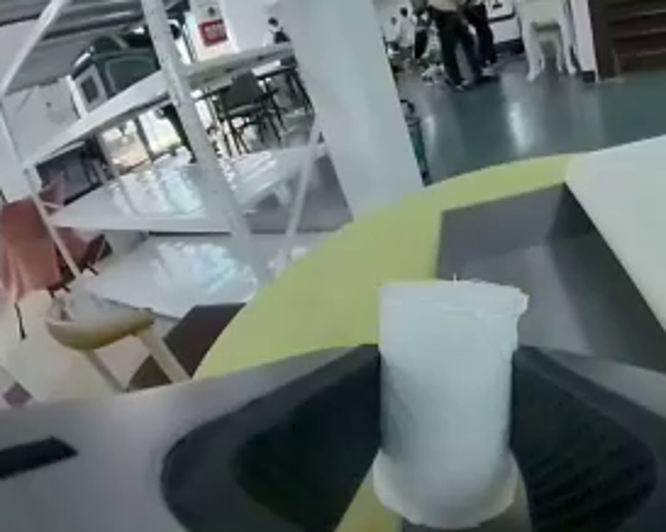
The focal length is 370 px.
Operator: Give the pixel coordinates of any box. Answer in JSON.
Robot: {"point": [523, 262]}
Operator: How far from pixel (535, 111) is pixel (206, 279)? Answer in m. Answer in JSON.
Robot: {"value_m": 2.18}
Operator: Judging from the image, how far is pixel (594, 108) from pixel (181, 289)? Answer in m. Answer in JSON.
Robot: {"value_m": 2.50}
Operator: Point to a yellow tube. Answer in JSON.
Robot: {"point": null}
